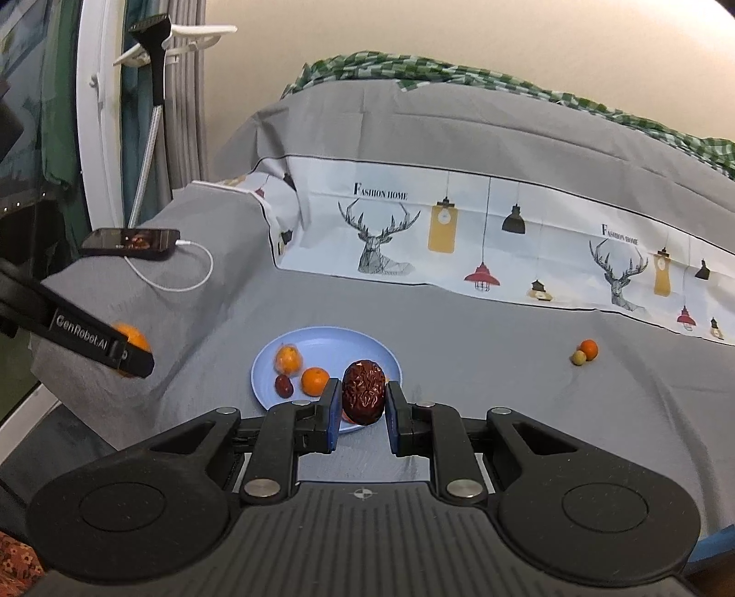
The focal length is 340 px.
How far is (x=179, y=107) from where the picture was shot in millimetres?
789

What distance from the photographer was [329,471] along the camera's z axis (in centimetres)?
34.6

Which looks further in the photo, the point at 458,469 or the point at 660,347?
the point at 660,347

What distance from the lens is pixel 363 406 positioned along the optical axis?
12.5 centimetres

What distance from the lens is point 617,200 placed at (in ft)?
2.14

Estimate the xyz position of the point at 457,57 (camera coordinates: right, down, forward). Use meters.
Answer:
(0.254, -0.695, 0.739)

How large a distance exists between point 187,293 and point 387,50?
84.4 centimetres

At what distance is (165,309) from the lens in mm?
408

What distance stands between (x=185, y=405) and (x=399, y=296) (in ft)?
1.42

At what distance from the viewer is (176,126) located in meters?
0.79

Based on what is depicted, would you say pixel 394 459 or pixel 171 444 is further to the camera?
pixel 394 459

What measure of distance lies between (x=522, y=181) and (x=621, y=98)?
49.5 centimetres

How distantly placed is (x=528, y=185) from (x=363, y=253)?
0.42 metres

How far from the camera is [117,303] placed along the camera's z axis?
0.34m

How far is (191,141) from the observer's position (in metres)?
0.96

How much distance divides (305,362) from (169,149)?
825mm

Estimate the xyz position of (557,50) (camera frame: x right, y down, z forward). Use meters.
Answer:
(0.541, -0.727, 0.645)

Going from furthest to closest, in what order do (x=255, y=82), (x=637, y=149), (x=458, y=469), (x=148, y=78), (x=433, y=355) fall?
1. (x=255, y=82)
2. (x=148, y=78)
3. (x=637, y=149)
4. (x=433, y=355)
5. (x=458, y=469)

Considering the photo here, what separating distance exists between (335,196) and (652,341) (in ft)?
2.64

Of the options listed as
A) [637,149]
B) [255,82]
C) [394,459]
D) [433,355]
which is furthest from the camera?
[255,82]

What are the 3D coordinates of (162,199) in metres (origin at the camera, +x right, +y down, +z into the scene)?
(-0.636, -0.344, 0.910)

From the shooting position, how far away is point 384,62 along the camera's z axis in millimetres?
735
